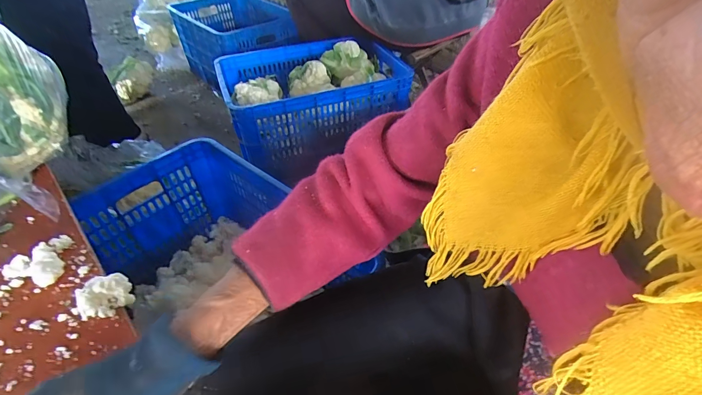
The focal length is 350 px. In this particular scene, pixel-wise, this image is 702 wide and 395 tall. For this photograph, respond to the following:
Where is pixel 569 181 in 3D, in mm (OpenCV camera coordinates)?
(111, -8, 177)

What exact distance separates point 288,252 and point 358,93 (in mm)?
691

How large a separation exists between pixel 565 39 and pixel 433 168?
14.8 centimetres

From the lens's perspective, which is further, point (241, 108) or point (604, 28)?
point (241, 108)

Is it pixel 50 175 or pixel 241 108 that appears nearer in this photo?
pixel 50 175

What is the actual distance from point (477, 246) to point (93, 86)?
119.7cm

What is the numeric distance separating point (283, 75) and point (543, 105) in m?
1.098

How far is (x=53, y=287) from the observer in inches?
15.27

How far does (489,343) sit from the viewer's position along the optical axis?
31.8cm

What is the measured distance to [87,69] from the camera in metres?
0.980

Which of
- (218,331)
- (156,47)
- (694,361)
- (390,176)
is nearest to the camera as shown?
(694,361)

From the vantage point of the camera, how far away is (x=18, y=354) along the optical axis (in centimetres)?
33.6

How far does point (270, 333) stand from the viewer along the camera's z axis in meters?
0.321

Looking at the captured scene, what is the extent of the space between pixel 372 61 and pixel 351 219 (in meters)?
0.891

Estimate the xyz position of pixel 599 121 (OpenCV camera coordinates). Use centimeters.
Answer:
(11.3, -3.4, 15.8)

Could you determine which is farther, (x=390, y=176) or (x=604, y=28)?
(x=390, y=176)

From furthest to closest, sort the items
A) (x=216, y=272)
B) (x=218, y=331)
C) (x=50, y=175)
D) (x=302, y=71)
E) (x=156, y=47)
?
1. (x=156, y=47)
2. (x=302, y=71)
3. (x=216, y=272)
4. (x=50, y=175)
5. (x=218, y=331)

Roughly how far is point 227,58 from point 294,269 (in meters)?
0.871

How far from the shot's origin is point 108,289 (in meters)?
0.367

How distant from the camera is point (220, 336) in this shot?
277 mm

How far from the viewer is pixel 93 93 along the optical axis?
1021 millimetres

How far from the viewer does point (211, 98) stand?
1386mm

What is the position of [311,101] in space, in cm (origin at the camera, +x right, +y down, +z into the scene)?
(-10.1, -24.3, 87.8)
